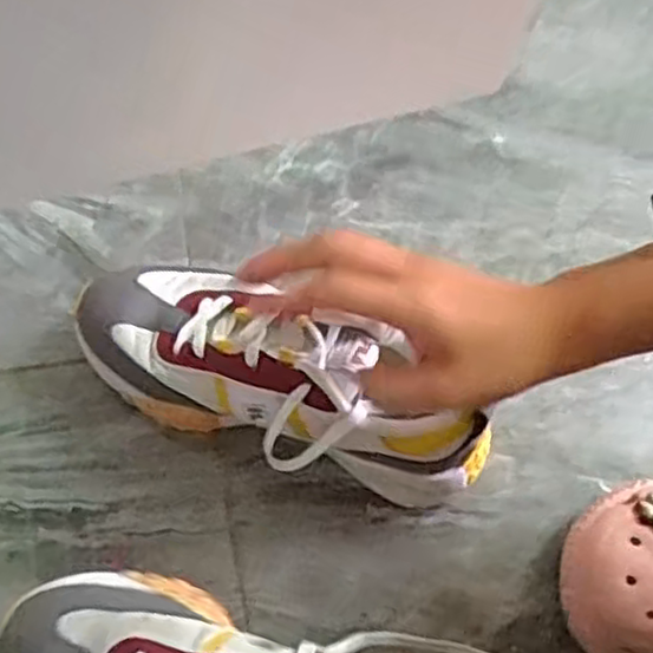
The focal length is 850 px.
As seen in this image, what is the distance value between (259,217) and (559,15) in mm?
313

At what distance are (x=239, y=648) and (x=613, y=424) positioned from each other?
0.294 meters

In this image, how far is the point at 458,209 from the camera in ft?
2.058

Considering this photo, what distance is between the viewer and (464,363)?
38.6cm

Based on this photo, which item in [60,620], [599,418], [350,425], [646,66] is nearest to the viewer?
[60,620]

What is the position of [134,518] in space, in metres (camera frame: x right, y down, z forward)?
(-0.117, 0.116, 0.506)

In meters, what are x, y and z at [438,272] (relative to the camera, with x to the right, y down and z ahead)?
(0.052, -0.025, 0.404)

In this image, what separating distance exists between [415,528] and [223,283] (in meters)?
0.189

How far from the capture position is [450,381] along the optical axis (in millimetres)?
388

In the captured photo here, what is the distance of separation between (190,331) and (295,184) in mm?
177

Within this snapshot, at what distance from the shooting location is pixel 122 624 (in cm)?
40.7

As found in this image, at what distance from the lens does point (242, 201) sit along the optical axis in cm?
62.2

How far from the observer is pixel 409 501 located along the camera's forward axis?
52.2 centimetres

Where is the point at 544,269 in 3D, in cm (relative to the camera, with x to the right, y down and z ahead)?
(15.3, -3.9, 61.0)

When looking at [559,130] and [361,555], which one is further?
[559,130]

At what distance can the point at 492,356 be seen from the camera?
15.32 inches

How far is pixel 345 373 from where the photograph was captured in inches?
18.48

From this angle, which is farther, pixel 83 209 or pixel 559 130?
pixel 559 130

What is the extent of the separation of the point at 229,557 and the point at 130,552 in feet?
0.194

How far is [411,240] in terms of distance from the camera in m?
0.611

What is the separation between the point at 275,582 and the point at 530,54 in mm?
462

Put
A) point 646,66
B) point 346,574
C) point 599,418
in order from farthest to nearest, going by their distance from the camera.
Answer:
point 646,66, point 599,418, point 346,574
